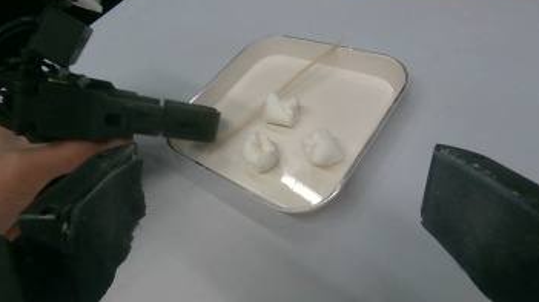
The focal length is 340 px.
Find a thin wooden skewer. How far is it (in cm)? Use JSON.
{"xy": [252, 115], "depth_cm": 27.9}
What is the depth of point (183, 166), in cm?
26.7
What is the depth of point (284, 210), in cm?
20.0
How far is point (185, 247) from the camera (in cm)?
22.0
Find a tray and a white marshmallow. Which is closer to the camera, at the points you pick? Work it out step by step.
Tray: at (347, 82), depth ≈ 27.2 cm
White marshmallow: at (258, 151), depth ≈ 23.6 cm
Comparison: 23.6 < 27.2
Closer: white marshmallow
